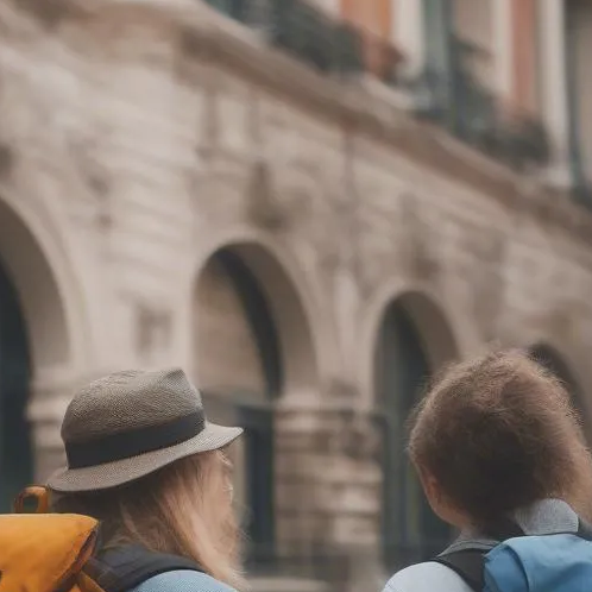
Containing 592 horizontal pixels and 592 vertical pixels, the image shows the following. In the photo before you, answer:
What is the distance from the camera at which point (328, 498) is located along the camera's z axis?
2282cm

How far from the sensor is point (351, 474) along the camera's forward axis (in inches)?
908

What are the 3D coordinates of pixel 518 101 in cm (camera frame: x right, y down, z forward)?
(315, -275, 2954)

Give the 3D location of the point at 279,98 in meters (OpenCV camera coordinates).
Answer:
(-0.17, -2.08, 22.00)

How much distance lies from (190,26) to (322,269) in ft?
12.8

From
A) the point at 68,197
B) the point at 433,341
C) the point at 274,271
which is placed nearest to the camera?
the point at 68,197

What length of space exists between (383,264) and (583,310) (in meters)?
7.19

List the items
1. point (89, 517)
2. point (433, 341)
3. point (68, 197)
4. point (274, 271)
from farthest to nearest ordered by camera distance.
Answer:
point (433, 341) > point (274, 271) > point (68, 197) > point (89, 517)

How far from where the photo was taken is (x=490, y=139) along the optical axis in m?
27.7

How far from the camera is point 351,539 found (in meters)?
23.1

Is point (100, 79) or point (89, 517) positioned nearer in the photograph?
point (89, 517)

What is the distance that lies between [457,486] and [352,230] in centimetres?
2059

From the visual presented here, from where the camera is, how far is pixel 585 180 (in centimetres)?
3196

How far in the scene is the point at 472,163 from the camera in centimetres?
2652

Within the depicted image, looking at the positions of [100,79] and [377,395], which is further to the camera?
[377,395]

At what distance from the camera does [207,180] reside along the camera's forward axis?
20.4 metres

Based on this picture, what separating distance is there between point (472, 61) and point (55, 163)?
11.5m

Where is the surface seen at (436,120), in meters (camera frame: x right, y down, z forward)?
(1.75, -2.18, 25.95)

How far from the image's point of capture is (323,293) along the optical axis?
22810mm

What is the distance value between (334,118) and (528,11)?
8.08m

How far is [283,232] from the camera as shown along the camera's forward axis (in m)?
22.0

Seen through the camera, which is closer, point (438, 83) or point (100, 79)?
point (100, 79)

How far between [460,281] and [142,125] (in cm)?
795
